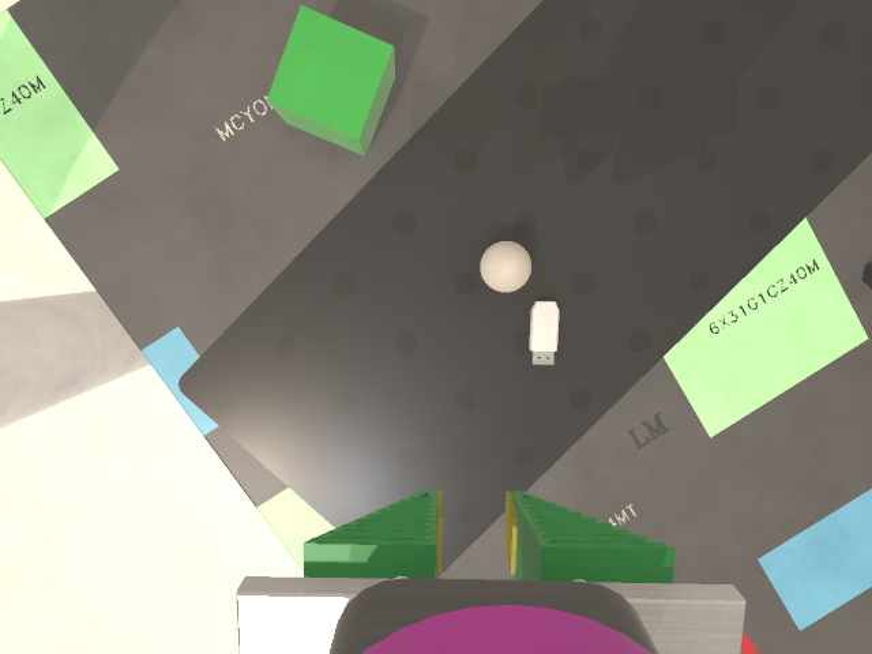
depth of the surface at [786, 592]
Options: 83 cm | 41 cm
41 cm
Left or right: where is the cube relative to the jaws?
Options: right | left
left
Project the fingertip-to-plug vector onto the approach axis: how long is it?
Options: 11 cm | 39 cm | 73 cm | 21 cm
21 cm
My fingers vs the ball: how far apart, left to right?
Options: 3 cm to the right | 3 cm to the left
3 cm to the right
am I lined up on the plug to within 3 cm
Options: Yes | No
No
how about the cube, up or down from the tool axis in the gripper cam?
Options: up | down
up
Up or down, in the image from the gripper's camera, to point the fingers at the ball?
Options: up | down
up
